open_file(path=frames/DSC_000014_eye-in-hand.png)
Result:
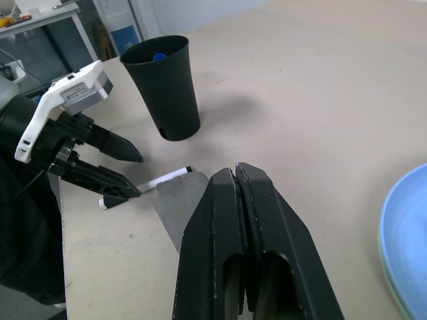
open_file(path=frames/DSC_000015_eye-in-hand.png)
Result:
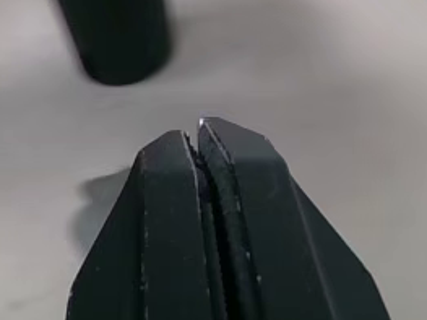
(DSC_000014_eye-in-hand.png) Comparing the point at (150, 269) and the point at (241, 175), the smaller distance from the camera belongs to the point at (241, 175).
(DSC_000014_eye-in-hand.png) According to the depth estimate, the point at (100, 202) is 28.6 cm from the camera.
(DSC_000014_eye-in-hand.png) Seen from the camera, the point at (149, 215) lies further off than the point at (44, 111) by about 4.0 cm.
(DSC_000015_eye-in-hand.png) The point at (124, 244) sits 7.0 cm from the camera.
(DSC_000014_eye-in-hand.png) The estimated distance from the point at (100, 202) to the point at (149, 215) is 5.9 cm.
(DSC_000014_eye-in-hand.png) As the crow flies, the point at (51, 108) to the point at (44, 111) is 0.6 cm.
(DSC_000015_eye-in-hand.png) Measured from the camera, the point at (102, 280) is 6.6 cm away.
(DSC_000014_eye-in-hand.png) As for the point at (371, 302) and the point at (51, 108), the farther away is the point at (51, 108).
